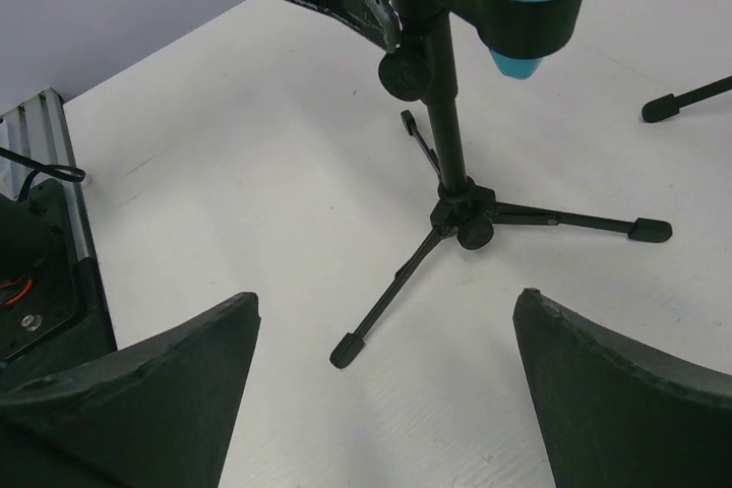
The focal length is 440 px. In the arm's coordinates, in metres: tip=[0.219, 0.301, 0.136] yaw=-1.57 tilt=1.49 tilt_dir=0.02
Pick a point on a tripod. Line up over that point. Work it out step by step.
Tripod: pixel (458, 208)
Spot straight below the gripper: (443, 397)
Gap right in the picture ≈ 0.023 m
Gap up in the picture ≈ 0.092 m
Picture right, in the arm's axes = (cos(yaw), sin(yaw)) = (cos(-1.57), sin(-1.57)) = (0.001, -1.000)
Picture up, in the arm's axes = (-sin(yaw), cos(yaw)) = (1.000, 0.001)
Move = gap right × picture right + gap up × picture up = 0.023 × (0.001, -1.000) + 0.092 × (1.000, 0.001) = (0.092, -0.023) m
New position = tip + move = (0.219, 0.301) + (0.092, -0.023) = (0.311, 0.278) m
Length of the move = √(0.092² + (-0.023)²) = 0.095 m
Lined up before moving (within 0.02 m)? 0.095 ≥ 0.02, so no
